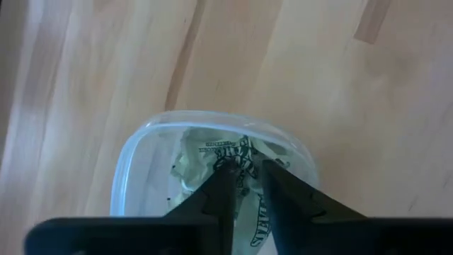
how far is the hand from the squarish container seen at [144, 187] at the finger tips
I need it in inches.
3.0 inches

